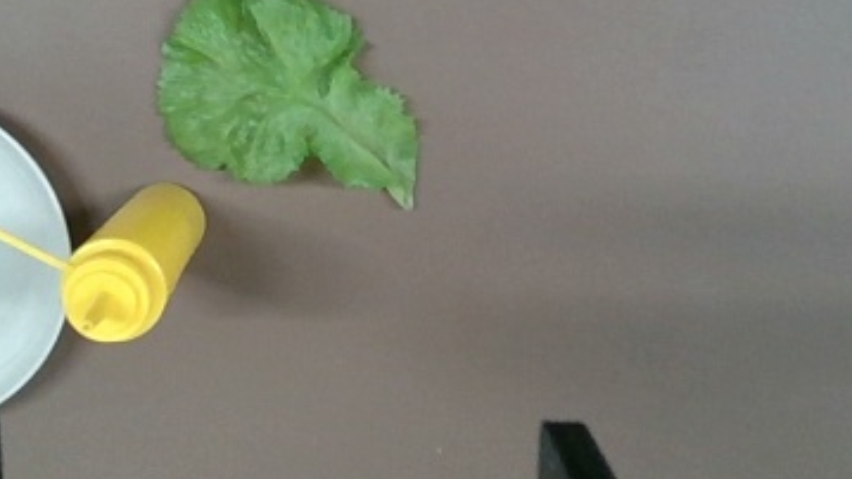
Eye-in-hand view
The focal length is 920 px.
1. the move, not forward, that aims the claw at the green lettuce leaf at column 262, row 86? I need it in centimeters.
left 2.9, up 2.9
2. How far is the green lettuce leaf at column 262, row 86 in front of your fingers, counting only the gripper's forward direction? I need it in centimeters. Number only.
37.6
